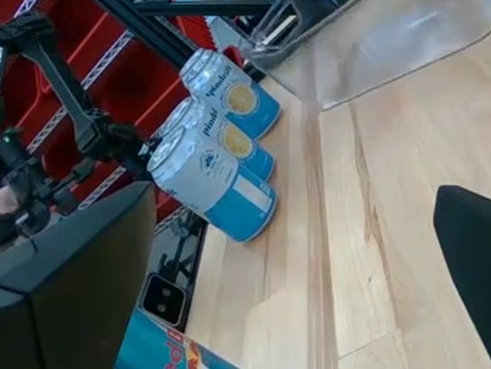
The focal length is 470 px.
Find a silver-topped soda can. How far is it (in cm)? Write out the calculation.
Position in the image: (198, 172)
Edges: (160, 145), (267, 222)
Span in pixels = √((267 − 160)² + (222 − 145)²) = 132 px
Physical span ≈ 12.6 cm
Distance = focal length × physical span ÷ span in pixels = 470 × 12.6 ÷ 132 = 44.9 cm
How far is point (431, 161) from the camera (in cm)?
33.4
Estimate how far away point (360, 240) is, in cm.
33.8
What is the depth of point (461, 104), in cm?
34.9
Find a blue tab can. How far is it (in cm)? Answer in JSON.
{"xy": [156, 350], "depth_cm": 23.8}
